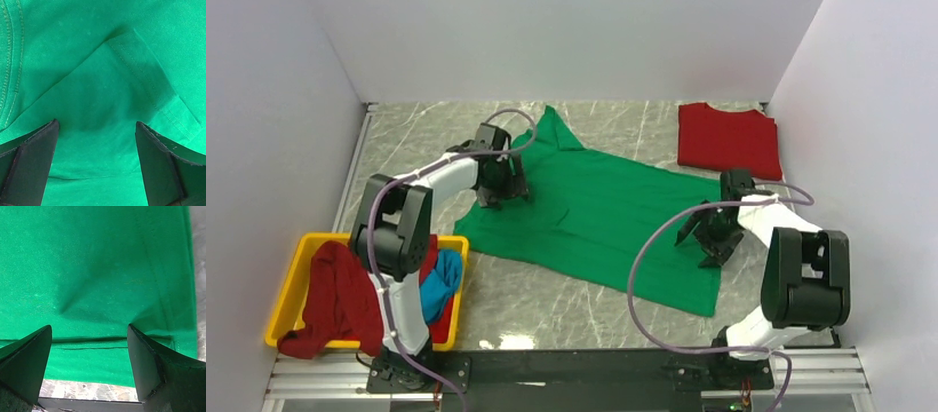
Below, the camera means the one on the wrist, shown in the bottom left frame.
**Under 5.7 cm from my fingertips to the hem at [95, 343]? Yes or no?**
yes

